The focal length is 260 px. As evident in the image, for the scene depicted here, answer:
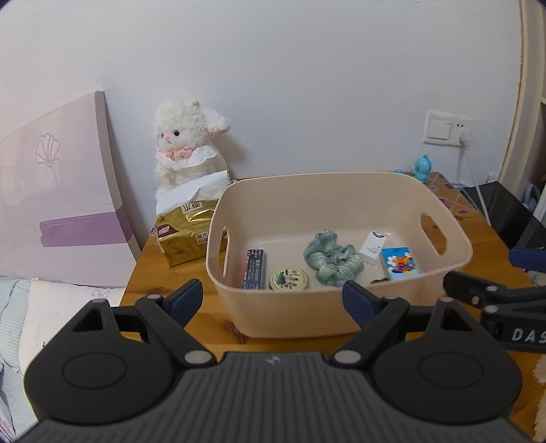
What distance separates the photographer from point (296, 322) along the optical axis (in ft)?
0.84

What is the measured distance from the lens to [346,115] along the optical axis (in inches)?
21.29

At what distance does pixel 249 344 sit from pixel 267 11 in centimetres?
59.6

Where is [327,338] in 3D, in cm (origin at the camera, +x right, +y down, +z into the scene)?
(6.7, 14.6, 29.1)

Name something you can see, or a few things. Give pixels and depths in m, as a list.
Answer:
- blue cartoon packet [399,264]: 0.348 m
- white plush lamb [186,147]: 0.458 m
- green scrunchie [333,257]: 0.361 m
- gold tissue pack [186,235]: 0.383 m
- white box [373,247]: 0.394 m
- round tin [288,278]: 0.345 m

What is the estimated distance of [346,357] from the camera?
0.196 feet

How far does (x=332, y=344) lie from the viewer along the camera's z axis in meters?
0.28

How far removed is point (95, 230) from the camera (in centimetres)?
56.3

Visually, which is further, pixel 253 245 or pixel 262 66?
pixel 262 66

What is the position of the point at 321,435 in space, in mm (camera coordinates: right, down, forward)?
(9, 40, 35)

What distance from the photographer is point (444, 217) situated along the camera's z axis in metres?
0.29

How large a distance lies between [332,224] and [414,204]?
143 mm

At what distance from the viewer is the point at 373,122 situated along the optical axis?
55.2 cm

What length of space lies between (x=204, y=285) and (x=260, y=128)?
36.9 cm

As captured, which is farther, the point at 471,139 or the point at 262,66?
the point at 471,139

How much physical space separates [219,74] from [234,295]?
0.47 m

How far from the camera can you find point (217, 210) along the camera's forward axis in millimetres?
322

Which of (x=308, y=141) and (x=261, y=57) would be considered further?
(x=308, y=141)
